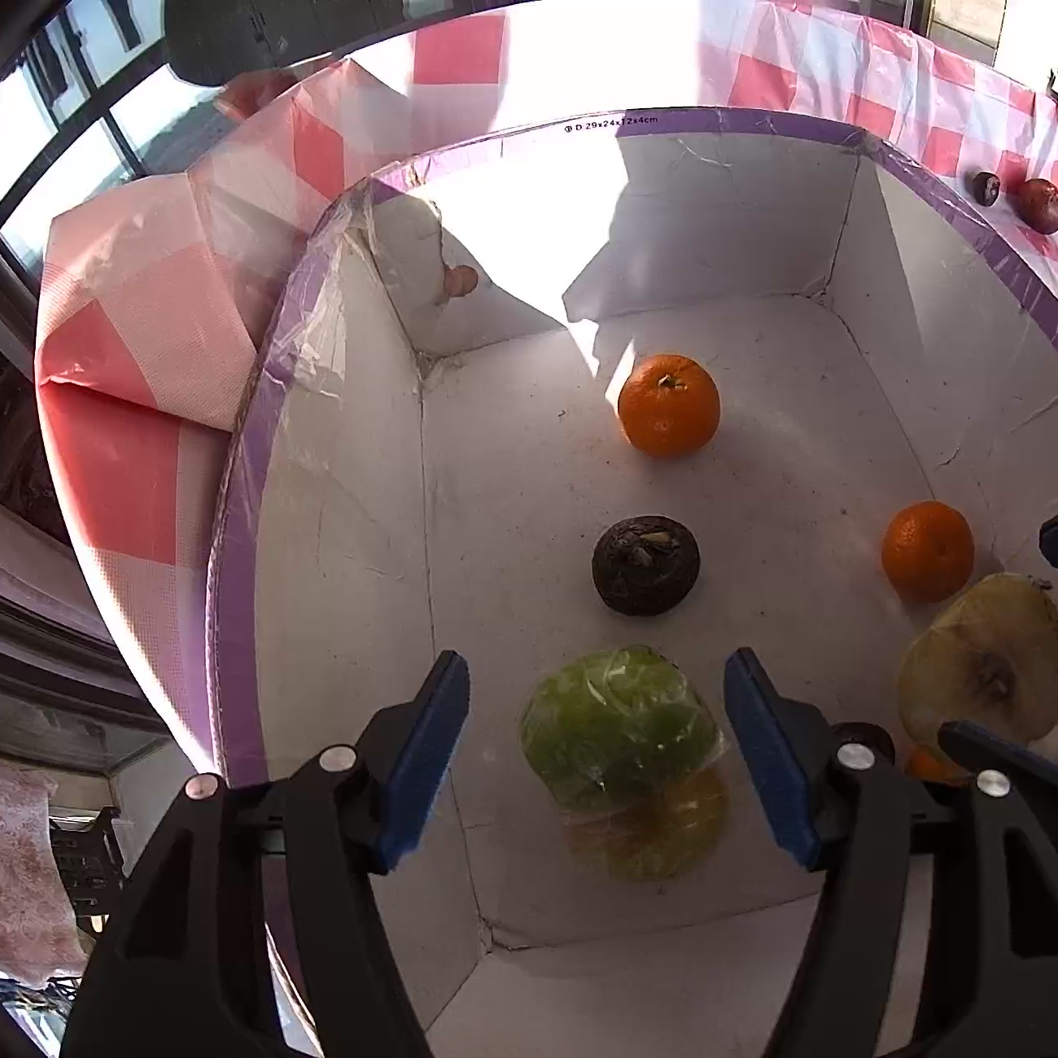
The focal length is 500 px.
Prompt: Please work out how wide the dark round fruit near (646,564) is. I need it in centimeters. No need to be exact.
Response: Something like 4 centimeters.

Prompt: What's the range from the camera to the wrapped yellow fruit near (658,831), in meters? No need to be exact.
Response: That's 0.14 meters.

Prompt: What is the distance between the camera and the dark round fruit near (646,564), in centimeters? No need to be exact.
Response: 18 centimeters or so.

